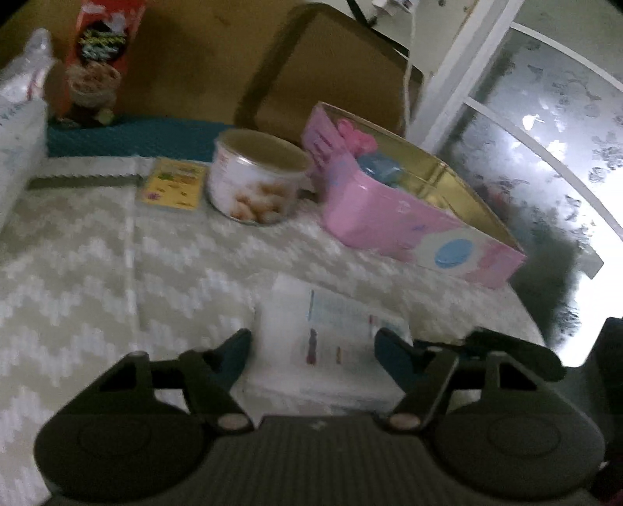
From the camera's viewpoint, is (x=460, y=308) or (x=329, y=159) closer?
(x=460, y=308)

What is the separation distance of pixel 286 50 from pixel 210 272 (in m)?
0.405

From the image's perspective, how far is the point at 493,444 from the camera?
0.043 m

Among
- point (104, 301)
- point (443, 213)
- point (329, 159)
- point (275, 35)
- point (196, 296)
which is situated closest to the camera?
point (104, 301)

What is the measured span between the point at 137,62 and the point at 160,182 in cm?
27.6

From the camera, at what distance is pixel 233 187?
0.203 metres

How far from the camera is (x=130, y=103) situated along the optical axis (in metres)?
0.319

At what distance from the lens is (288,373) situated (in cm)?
14.1

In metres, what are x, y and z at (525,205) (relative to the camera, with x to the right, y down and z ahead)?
(0.424, -0.122, 0.474)

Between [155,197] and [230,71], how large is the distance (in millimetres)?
313

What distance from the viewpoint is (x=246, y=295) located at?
0.170 meters

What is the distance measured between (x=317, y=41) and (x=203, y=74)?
191 mm

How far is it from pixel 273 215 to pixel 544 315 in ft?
1.852

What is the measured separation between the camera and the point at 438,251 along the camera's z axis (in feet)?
0.915

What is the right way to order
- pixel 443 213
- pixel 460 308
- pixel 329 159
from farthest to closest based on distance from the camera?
pixel 329 159
pixel 460 308
pixel 443 213

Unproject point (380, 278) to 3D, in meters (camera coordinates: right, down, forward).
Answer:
(0.053, 0.011, 0.239)

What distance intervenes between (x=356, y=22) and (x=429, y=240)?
0.415m

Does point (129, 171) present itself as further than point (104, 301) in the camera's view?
Yes

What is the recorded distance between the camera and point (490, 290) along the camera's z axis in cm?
34.1

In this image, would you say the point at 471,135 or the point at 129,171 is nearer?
the point at 129,171

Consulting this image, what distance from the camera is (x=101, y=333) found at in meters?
0.110

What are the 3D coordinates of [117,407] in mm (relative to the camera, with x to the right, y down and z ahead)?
(-51, 36, 54)

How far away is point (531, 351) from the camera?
0.162 metres
